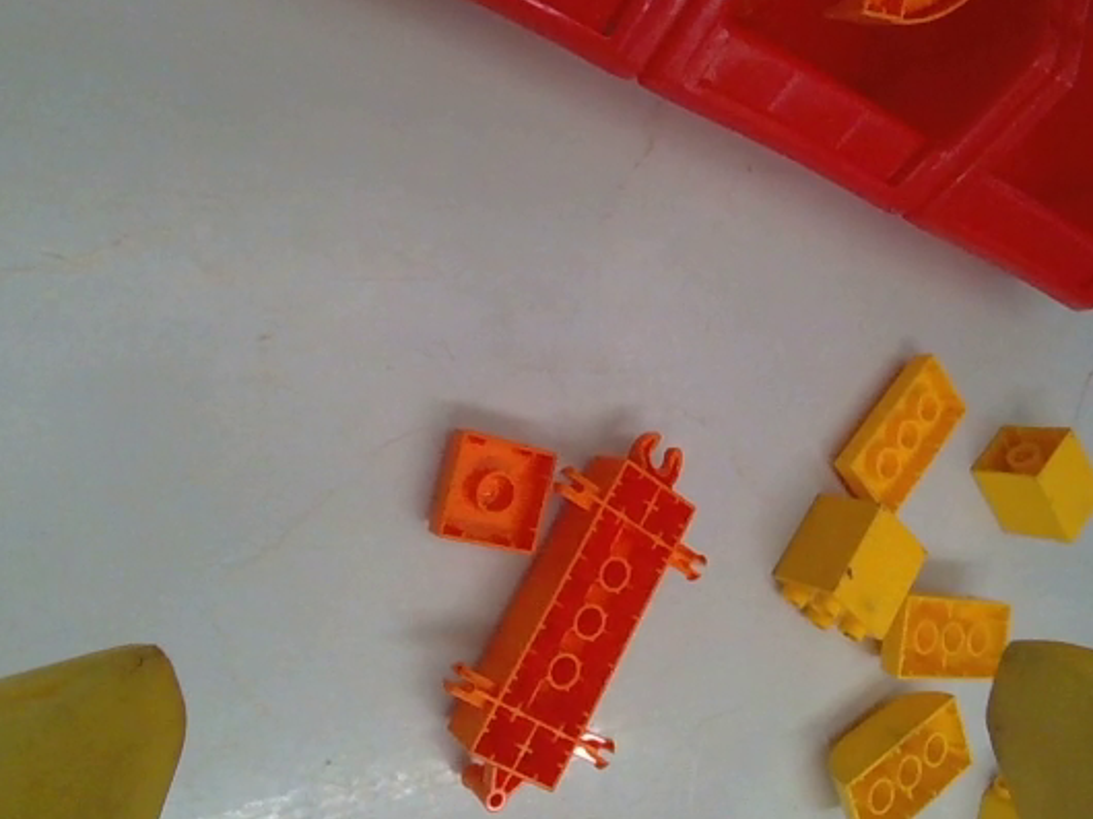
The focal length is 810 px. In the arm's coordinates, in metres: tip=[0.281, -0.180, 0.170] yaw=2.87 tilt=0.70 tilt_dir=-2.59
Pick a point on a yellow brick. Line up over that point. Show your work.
Yellow brick: at (883, 463)
Where the gripper would land: (313, 534)
Gap right in the image ~ 0.217 m
Gap up in the image ~ 0.013 m
Image right, in the arm's axes = (cos(yaw), sin(yaw)) = (cos(2.87), sin(2.87)) = (-0.963, 0.268)
Image up, in the arm's axes = (-sin(yaw), cos(yaw)) = (-0.268, -0.963)
Move = gap right * image right + gap up * image up = 0.217 * (-0.963, 0.268) + 0.013 * (-0.268, -0.963) = (-0.212, 0.046) m
New position = tip + move = (0.281, -0.180) + (-0.212, 0.046) = (0.069, -0.134) m
Distance to move = sqrt((-0.212)**2 + 0.046**2) = 0.217 m
Already lined up (within 0.02 m)? 0.217 >= 0.02, so no
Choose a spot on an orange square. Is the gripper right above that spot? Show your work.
Orange square: at (493, 489)
Where the gripper would land: (313, 534)
Gap right in the image ~ 0.051 m
Gap up in the image ~ 0.010 m
Image right, in the arm's axes = (cos(yaw), sin(yaw)) = (cos(2.87), sin(2.87)) = (-0.963, 0.268)
Image up, in the arm's axes = (-sin(yaw), cos(yaw)) = (-0.268, -0.963)
Move = gap right * image right + gap up * image up = 0.051 * (-0.963, 0.268) + 0.010 * (-0.268, -0.963) = (-0.052, 0.004) m
New position = tip + move = (0.281, -0.180) + (-0.052, 0.004) = (0.229, -0.176) m
Distance to move = sqrt((-0.052)**2 + 0.004**2) = 0.052 m
Lined up (within 0.02 m)? 0.052 >= 0.02, so no
